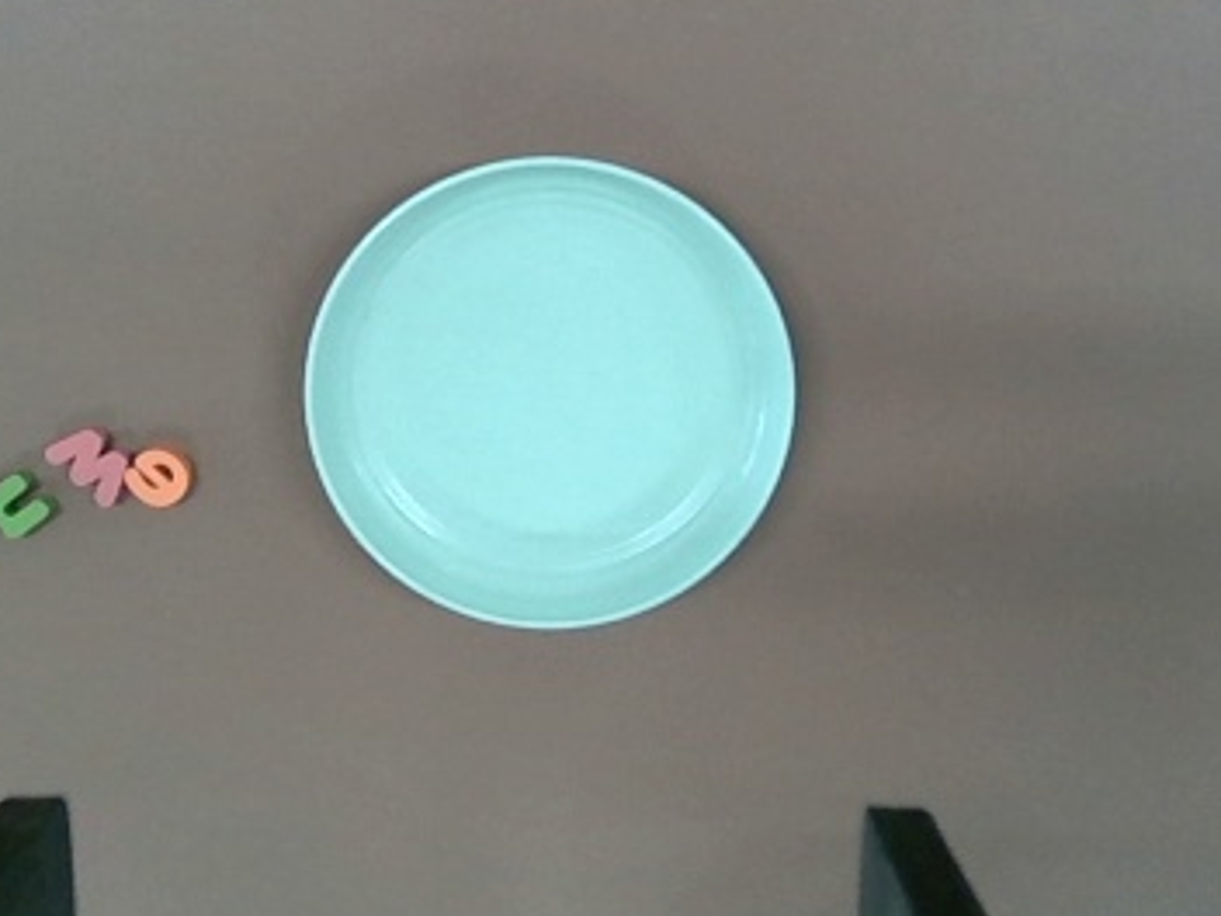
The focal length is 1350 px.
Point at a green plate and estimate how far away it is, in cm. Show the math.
Pixel: (549, 390)
Opposite edges: (303, 393), (796, 393)
Span in the image = 796 − 303 = 493 px
Actual span ≈ 20.0 cm
Distance = focal length × actual span ÷ span in the image = 1350 × 20.0 ÷ 493 = 54.8 cm
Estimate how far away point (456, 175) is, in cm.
54.6
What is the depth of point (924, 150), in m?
0.541
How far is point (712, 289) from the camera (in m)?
0.546
